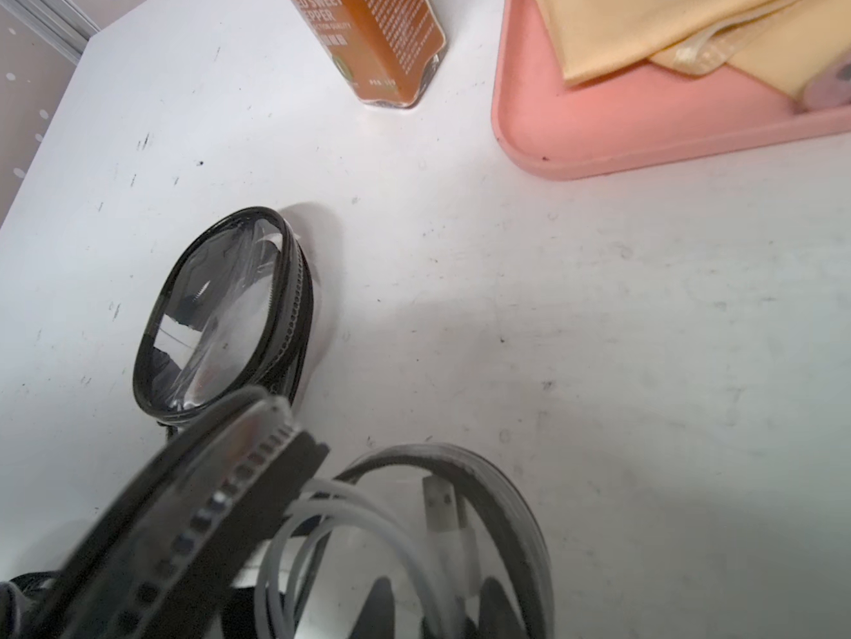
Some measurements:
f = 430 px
Input: What is the forward (approach-axis) distance from the jaw tips to the pink tray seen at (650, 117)?
1) 11.4 cm 2) 16.3 cm
Output: 1) 11.4 cm
Input: The pink tray — left of the gripper or not?
1) Yes 2) No
Output: 2) No
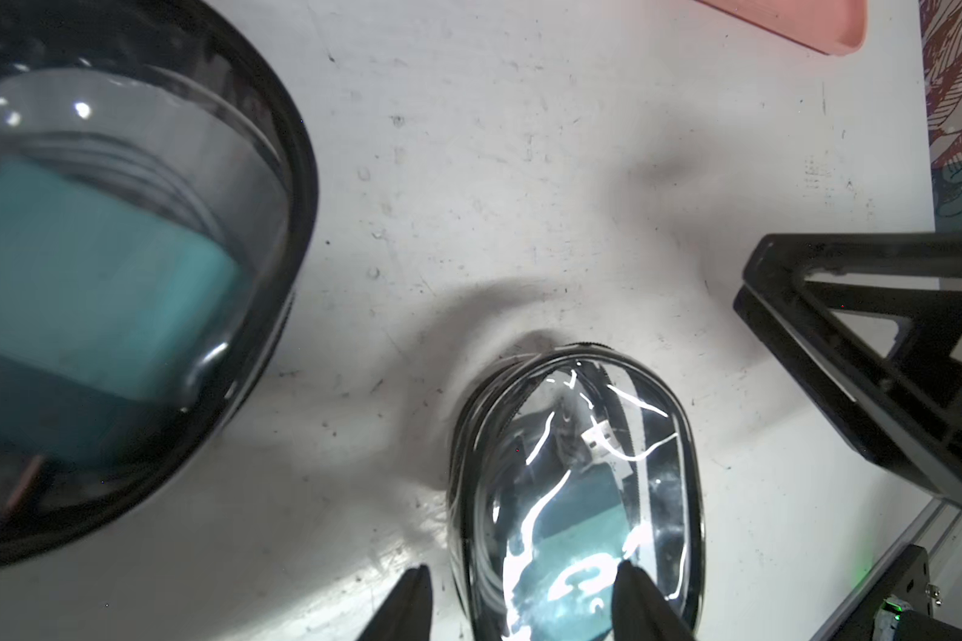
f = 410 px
Input: What is the forward (approach-axis) distance from the jaw tips to the pink tray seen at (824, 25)?
1) 17.3 cm 2) 28.8 cm
Output: 2) 28.8 cm
Input: The pink tray — left of the gripper or not?
1) Yes 2) No
Output: 2) No
